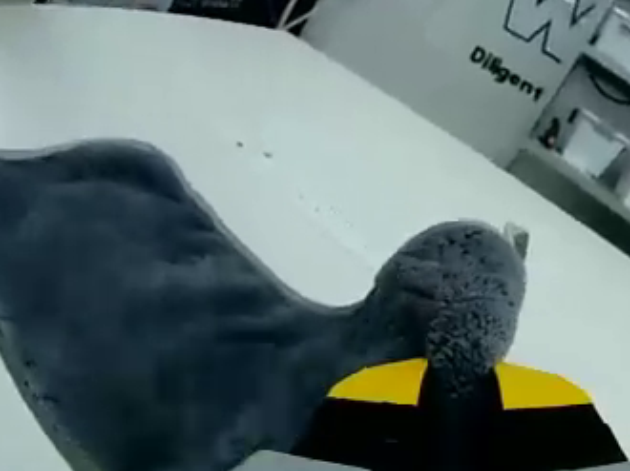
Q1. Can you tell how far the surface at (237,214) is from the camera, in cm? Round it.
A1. It's about 35 centimeters away.

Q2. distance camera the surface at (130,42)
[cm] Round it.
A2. It's 53 centimeters away.

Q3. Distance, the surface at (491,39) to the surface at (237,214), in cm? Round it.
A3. My estimate is 239 centimeters.

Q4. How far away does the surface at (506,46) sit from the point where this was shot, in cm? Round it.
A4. It's about 207 centimeters away.

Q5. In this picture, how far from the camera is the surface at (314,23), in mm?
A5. That's 2480 millimeters.

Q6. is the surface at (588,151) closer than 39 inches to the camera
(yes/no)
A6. No.

